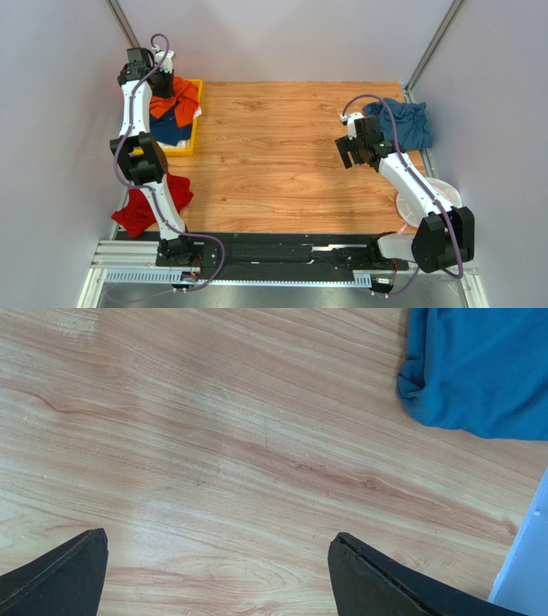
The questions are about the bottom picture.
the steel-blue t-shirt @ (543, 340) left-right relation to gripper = Right
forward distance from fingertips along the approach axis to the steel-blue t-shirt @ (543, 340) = 16.3 cm
